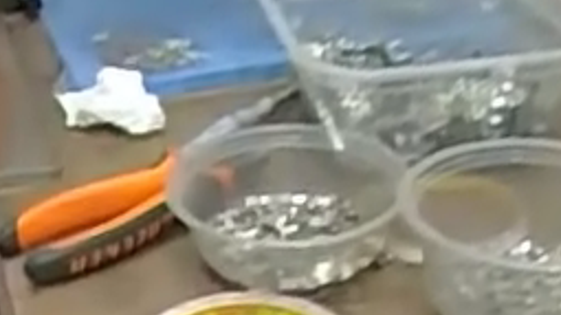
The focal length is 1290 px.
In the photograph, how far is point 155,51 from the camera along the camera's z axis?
833 mm

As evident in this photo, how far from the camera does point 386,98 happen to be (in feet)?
2.23

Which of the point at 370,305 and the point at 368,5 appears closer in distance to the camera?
the point at 370,305

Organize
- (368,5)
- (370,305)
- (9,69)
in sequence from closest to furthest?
(370,305)
(368,5)
(9,69)

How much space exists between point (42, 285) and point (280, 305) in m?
0.12

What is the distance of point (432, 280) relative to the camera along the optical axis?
1.953ft

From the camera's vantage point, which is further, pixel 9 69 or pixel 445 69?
pixel 9 69

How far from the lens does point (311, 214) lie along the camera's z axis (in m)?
0.64

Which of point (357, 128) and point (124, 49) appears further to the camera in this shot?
point (124, 49)

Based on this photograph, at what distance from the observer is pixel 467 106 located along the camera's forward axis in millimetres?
679

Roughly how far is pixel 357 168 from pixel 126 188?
117 millimetres

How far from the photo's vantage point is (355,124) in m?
0.69

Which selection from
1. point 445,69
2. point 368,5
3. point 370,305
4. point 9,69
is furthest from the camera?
point 9,69

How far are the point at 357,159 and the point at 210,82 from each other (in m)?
0.17

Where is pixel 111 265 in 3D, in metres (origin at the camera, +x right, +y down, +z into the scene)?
(-0.081, 0.051, 0.618)

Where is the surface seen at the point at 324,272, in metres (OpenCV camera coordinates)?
(0.020, 0.052, 0.592)

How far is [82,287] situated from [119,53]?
0.25m

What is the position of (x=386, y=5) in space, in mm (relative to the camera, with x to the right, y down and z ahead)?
(64, -92, 776)

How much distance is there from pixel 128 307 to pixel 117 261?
34mm

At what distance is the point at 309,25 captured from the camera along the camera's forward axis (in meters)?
0.76

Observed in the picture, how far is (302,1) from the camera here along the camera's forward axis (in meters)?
0.76

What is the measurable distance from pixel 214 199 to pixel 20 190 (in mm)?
108

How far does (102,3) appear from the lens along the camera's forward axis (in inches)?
37.44
